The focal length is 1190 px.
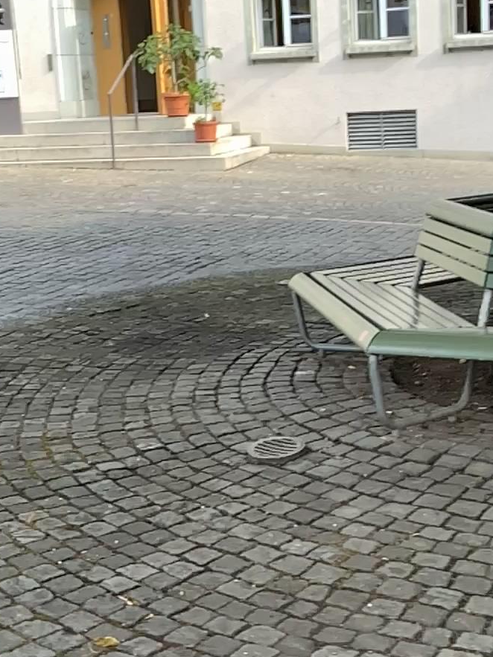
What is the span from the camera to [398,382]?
15.6 ft

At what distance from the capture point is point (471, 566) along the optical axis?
3.09 metres

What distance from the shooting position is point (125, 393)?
489cm

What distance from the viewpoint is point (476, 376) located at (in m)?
4.72

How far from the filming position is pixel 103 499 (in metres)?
3.72

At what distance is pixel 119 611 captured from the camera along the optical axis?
292cm

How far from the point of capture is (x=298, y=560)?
3.19 metres
